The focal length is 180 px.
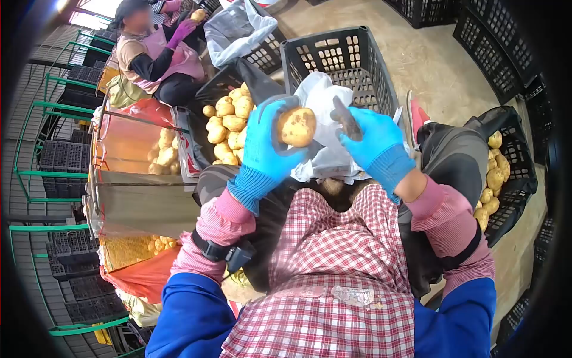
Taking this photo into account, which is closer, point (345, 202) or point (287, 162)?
point (287, 162)

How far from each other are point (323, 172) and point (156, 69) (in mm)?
930

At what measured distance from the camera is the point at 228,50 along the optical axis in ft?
2.070

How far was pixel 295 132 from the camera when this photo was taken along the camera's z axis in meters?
0.253

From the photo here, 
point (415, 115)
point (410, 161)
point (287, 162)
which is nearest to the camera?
point (410, 161)

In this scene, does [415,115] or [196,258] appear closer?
[196,258]

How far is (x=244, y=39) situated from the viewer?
0.594 m

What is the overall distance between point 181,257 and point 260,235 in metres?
0.186

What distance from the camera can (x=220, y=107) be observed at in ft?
2.477

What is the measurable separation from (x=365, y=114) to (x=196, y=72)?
3.275 feet

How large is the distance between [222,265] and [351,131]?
31.6 centimetres

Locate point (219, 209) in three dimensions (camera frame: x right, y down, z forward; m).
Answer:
(-0.096, 0.053, 0.276)

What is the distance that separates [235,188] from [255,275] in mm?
263

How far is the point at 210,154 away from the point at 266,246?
49.2 centimetres

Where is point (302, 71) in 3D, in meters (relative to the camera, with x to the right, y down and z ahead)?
(0.094, -0.446, 0.686)

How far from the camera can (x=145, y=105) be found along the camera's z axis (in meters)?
0.732

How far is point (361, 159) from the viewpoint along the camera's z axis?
9.19 inches

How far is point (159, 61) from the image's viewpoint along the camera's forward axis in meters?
0.635

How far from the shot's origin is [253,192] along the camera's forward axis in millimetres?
263

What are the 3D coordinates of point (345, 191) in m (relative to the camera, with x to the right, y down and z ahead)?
(0.265, 0.062, 0.718)

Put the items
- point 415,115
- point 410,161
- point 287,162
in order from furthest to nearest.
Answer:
point 415,115 → point 287,162 → point 410,161

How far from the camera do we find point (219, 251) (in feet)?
0.929
